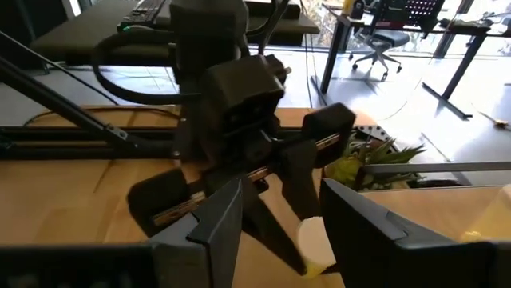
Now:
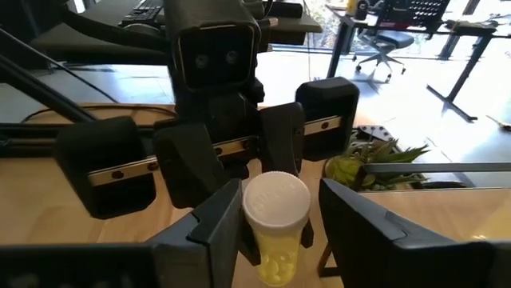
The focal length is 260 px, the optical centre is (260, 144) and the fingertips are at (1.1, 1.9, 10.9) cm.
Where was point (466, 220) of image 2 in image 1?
[461, 216]
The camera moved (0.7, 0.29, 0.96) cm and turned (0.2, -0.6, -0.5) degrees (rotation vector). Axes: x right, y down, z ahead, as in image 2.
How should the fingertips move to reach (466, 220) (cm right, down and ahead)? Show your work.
Match in image 1: (461, 216)
Lens distortion: small
Without the rotation = (461, 216) rotated by (-0.2, 0.6, 0.5) degrees = (465, 219)
Disparity in x = 465 - 466 = -1 px, too small to triangulate
Depth: about 21.8 cm
Right of the camera: about 17.5 cm
Down from the camera: about 6.4 cm
From the fingertips = (right, down, depth) - fingertips = (17.5, 6.4, 21.8) - (1.1, 1.9, 10.9) = (16.4, 4.5, 10.9) cm
Would the fingertips close on that exact spot? no
